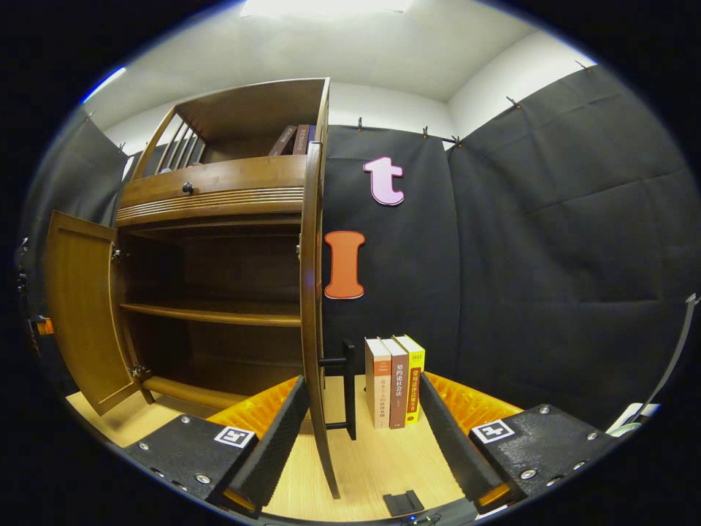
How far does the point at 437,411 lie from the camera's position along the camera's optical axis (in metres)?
0.097

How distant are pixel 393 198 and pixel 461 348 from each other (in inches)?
35.15

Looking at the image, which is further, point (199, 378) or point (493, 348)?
point (493, 348)

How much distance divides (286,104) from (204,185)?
53.5 centimetres

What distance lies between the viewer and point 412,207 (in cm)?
106.5

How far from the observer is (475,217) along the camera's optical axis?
980 millimetres

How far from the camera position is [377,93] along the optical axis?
1.706m

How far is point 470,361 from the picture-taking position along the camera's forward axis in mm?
901

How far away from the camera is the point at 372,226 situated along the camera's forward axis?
1038 mm

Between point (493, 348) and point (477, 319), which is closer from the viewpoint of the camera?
point (493, 348)

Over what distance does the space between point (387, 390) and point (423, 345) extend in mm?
550

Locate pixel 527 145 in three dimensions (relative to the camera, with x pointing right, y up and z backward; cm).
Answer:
(72.5, 56.6, -64.0)

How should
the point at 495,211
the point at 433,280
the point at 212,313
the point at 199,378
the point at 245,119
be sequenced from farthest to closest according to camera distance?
the point at 433,280 > the point at 495,211 > the point at 245,119 > the point at 199,378 > the point at 212,313

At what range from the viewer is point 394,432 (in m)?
0.475

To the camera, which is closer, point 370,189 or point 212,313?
point 212,313

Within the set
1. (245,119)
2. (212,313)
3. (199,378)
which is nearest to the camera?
(212,313)

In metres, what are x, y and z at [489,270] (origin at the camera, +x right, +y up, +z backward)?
(0.600, -0.035, -0.883)

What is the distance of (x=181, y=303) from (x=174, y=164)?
2.265ft

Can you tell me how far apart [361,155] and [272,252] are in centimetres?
71.1

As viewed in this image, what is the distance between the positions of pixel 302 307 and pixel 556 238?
858 millimetres

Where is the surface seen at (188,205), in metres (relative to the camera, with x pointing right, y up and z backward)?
(-0.376, 0.153, -0.434)

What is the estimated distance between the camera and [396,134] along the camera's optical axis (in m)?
1.132

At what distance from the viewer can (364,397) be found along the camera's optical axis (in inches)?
28.01
